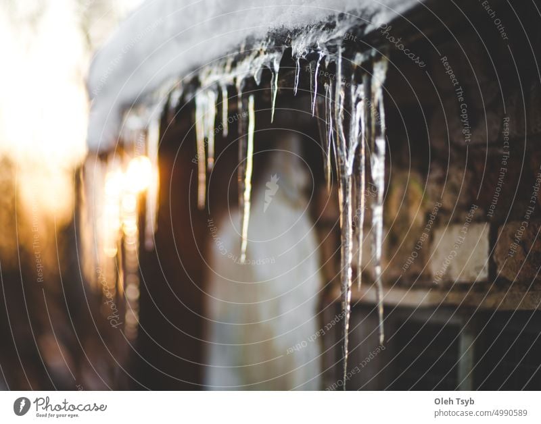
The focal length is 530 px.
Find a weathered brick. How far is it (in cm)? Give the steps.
Location: (460, 253)
Edges: (434, 281), (487, 224)
Span in the image = √((487 - 434)² + (281 - 224)²) = 78 px
Actual span ≈ 25.0 cm
Distance = focal length · actual span / span in the image = 530 · 25.0 / 78 = 169.9 cm
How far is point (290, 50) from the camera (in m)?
1.519
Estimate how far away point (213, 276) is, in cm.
227.1
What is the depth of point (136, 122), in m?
1.889
